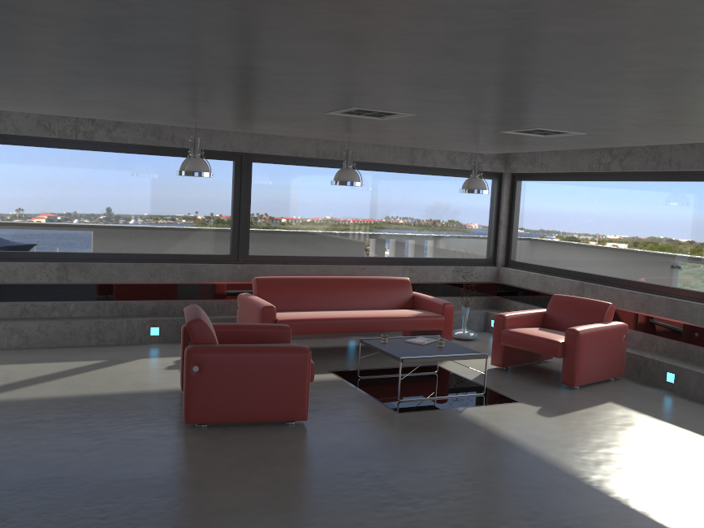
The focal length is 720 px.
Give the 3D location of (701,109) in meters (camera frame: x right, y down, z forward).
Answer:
(2.28, -1.01, 4.70)

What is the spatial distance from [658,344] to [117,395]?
6.16m

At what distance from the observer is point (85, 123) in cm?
871

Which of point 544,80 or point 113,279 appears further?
point 113,279

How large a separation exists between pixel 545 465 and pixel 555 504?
72 cm

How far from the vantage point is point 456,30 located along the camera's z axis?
9.56 feet

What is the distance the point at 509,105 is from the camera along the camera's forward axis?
5.00 m

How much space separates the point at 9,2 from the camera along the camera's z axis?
9.36ft

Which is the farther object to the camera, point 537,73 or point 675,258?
point 675,258

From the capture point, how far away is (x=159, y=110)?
663cm

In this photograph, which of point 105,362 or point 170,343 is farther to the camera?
point 170,343

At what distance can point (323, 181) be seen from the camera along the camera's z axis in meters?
10.2

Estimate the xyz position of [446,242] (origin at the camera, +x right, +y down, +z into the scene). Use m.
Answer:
(1.47, -0.33, 11.20)

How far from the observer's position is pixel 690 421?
22.4 feet

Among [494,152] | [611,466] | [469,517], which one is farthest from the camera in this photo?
[494,152]

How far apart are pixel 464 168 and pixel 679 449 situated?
595cm

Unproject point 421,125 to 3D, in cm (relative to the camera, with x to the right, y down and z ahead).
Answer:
(65, -128, 666)

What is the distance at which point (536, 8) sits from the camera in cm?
253

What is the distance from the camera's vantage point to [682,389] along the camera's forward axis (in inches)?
308

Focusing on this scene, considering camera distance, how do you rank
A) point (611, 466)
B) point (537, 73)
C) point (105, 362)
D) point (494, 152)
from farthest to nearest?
point (494, 152), point (105, 362), point (611, 466), point (537, 73)

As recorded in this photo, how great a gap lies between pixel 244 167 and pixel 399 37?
6.77m

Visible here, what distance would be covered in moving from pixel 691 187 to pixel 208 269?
605 centimetres

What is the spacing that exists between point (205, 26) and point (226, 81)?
156cm
